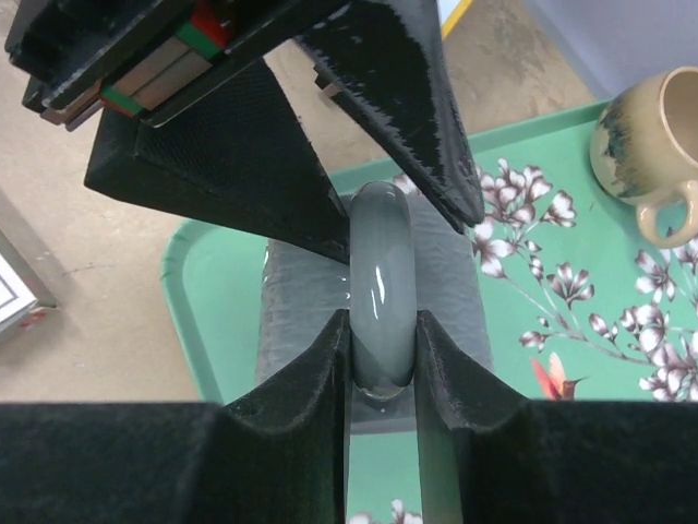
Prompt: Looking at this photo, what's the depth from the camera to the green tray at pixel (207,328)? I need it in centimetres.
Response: That's 31.5 centimetres.

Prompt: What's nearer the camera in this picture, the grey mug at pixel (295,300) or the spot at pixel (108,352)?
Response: Looks like the grey mug at pixel (295,300).

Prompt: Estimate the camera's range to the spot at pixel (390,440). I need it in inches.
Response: The camera is 12.6 inches from the spot at pixel (390,440).

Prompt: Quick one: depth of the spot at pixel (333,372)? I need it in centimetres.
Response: That's 9.4 centimetres.

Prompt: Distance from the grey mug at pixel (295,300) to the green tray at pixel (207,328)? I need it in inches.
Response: About 6.5 inches, straight-line.

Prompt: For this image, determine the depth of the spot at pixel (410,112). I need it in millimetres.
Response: About 96 millimetres.

